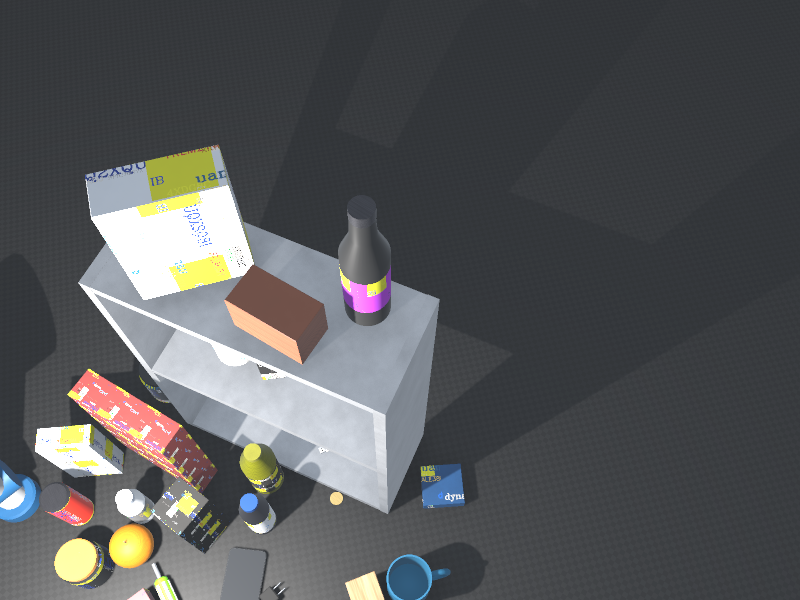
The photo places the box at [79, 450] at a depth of 1.37 m.
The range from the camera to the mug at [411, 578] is 1.44 m.
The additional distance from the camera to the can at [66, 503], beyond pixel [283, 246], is 0.32 m.
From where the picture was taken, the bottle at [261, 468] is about 1.39 m away.
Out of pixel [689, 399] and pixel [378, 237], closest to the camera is pixel [378, 237].
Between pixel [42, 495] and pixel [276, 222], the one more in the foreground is pixel [42, 495].
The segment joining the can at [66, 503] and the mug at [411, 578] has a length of 0.62 m.
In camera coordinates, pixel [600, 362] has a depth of 1.64 m.
